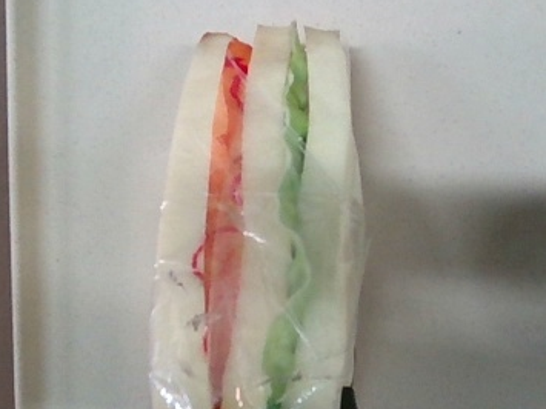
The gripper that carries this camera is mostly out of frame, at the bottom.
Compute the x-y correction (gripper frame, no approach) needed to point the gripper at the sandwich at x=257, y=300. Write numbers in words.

right zero centimetres / up four centimetres

